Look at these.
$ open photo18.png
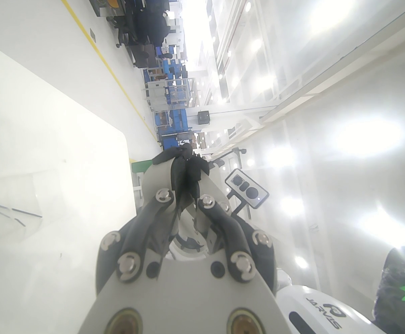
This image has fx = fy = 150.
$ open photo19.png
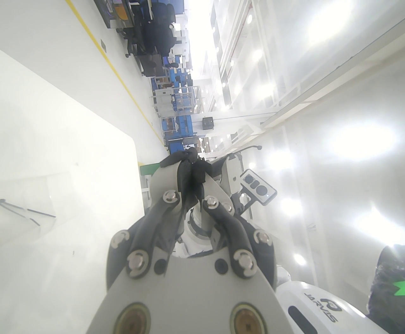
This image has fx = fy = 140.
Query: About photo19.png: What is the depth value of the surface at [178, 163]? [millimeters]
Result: 129 mm
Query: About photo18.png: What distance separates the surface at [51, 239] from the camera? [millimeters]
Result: 277 mm
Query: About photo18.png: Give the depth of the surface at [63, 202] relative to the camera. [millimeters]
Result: 320 mm
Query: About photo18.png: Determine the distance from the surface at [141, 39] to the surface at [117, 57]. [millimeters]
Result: 738 mm
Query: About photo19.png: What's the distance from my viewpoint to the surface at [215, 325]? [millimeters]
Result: 51 mm
